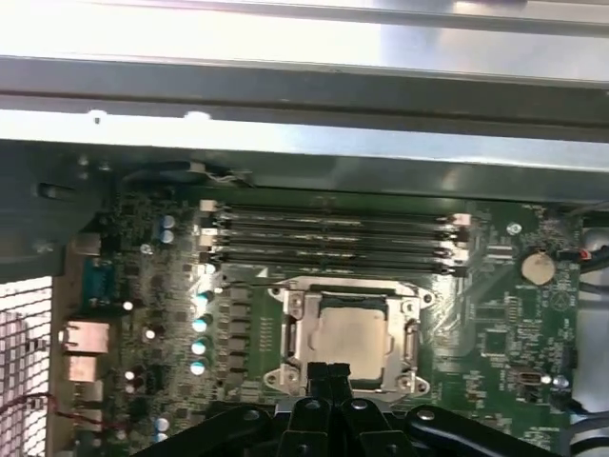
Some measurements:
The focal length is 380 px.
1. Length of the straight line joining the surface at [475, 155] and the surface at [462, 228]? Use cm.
My estimate is 14.4 centimetres.
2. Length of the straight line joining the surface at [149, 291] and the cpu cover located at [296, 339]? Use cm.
My estimate is 9.6 centimetres.
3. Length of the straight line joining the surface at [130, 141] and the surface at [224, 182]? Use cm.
My estimate is 13.6 centimetres.
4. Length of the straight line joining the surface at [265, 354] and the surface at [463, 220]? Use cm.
My estimate is 14.4 centimetres.
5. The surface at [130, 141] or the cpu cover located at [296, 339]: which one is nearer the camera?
The surface at [130, 141] is nearer.
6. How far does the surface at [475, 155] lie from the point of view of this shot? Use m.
I'd say 0.087 metres.
